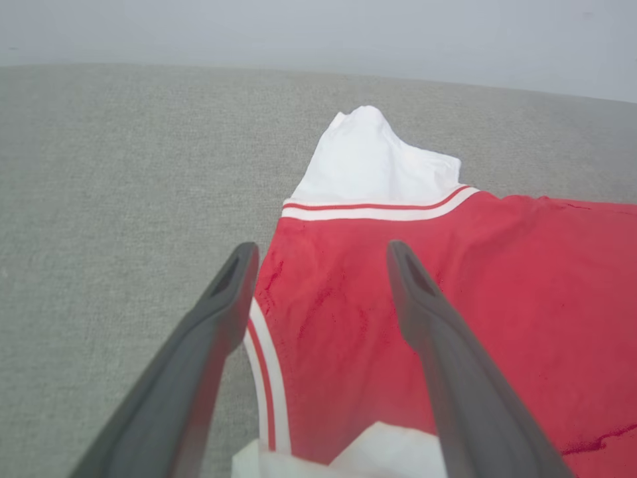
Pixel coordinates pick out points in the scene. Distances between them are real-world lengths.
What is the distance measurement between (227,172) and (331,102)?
150 millimetres

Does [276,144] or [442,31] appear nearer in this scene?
[276,144]

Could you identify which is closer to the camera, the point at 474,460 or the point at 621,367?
the point at 474,460

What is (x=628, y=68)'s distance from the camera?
58.9cm

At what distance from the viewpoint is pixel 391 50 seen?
1.734 ft

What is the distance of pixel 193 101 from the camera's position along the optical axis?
1.064 ft

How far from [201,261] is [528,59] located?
0.674 meters

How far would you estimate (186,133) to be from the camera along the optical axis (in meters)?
0.293

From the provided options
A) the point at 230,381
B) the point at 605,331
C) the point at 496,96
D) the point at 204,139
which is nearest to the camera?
the point at 230,381

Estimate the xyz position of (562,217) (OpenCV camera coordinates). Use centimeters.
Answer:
(22.1, -2.0, 28.1)

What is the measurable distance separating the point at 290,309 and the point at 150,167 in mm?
167

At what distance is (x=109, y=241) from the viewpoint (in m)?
0.224

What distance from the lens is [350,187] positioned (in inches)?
10.20

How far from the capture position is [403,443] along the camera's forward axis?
0.161 metres

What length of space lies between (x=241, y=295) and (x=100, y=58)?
1.930 feet

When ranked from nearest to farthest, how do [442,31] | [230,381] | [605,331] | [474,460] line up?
[474,460] < [230,381] < [605,331] < [442,31]

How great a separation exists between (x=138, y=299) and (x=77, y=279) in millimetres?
42

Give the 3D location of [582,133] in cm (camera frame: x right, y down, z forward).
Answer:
(32.1, -12.9, 37.0)

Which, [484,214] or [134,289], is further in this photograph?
[484,214]

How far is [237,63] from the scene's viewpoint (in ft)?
1.704

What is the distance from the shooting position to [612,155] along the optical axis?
350 mm

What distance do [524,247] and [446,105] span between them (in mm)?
200

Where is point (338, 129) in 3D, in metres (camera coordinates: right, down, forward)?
(0.018, -0.104, 0.302)
